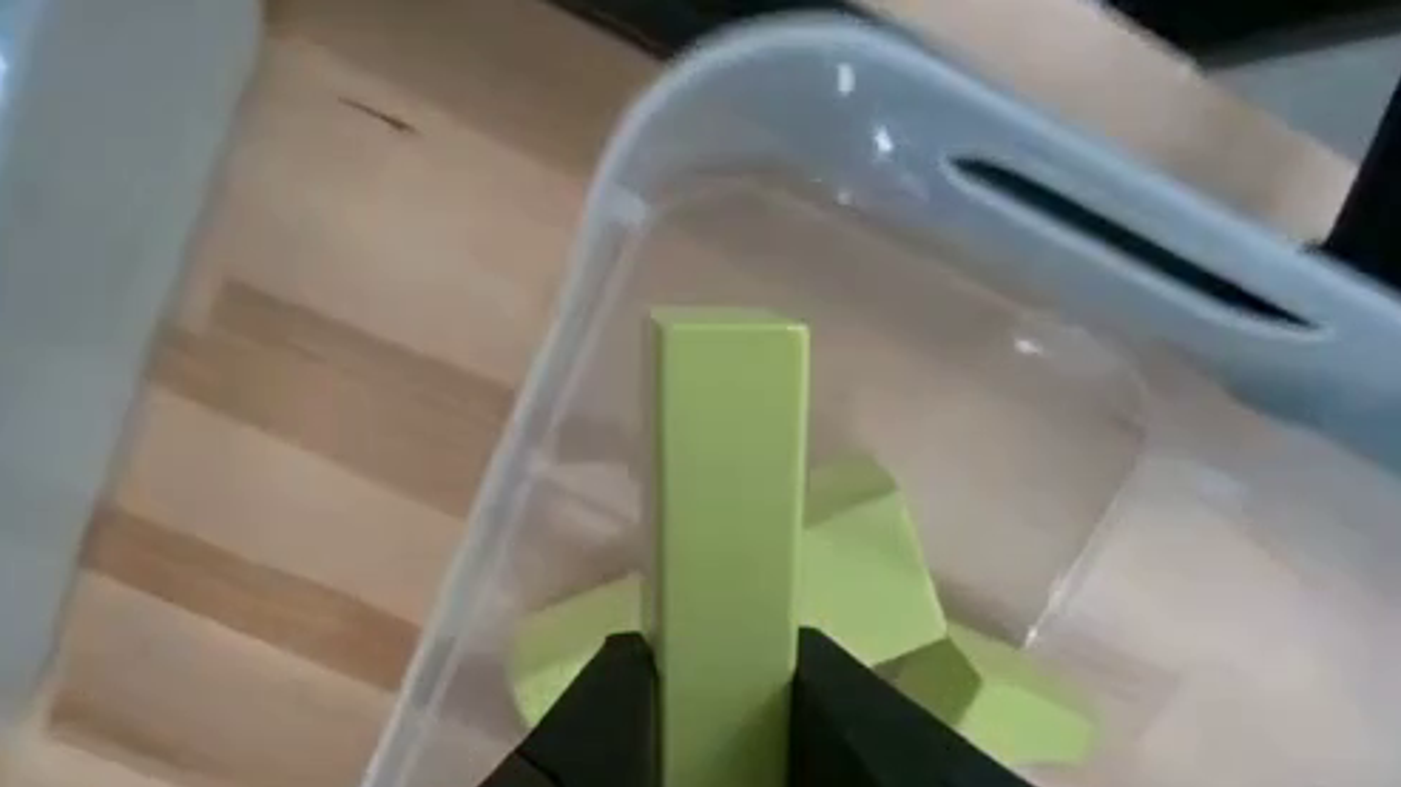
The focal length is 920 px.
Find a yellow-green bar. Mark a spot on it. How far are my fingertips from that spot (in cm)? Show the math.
Where the fingertips would meet: at (711, 671), depth ≈ 10.9 cm
Yellow-green bar: at (728, 356), depth ≈ 8.3 cm
Ahead = object depth − fingertip depth = 8.3 − 10.9 = -2.6 cm
Right of the fingertips ≈ -0.1 cm
Down from the fingertips ≈ -3.3 cm
Total distance = √(ahead² + right² + down²) = √((-2.6)² + (-0.1)² + (-3.3)²) = 4.2 cm
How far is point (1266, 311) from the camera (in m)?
0.138
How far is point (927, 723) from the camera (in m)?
0.080
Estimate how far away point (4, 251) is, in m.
0.172
